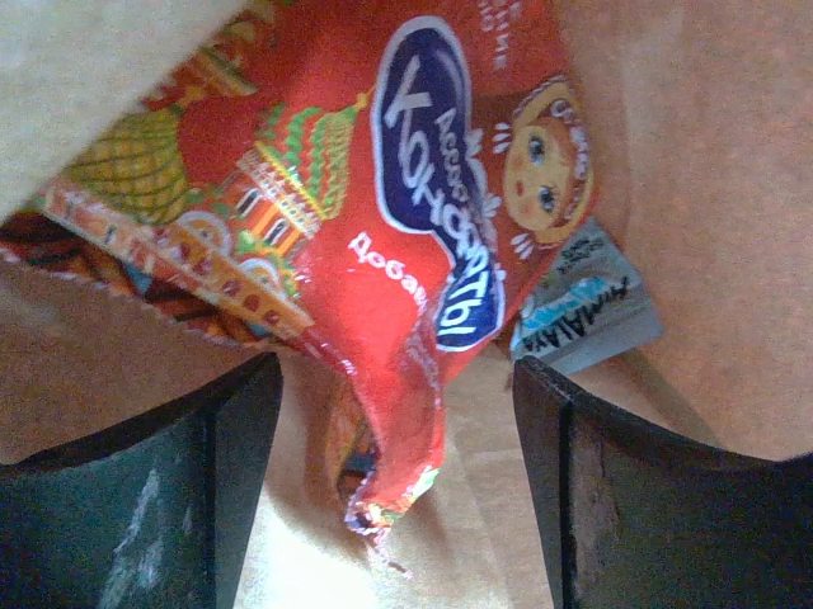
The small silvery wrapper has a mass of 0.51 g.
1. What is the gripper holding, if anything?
Nothing
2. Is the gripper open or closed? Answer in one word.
Open
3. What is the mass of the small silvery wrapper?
The small silvery wrapper has a mass of 0.51 g.
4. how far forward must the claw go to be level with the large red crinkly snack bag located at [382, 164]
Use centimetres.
2.6 centimetres in the pointing direction.
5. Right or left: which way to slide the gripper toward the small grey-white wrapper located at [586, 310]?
Right, no doubt.
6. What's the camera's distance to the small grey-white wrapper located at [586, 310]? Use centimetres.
Roughly 29.3 centimetres.
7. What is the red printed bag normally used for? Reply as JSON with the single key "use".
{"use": "packaging food"}
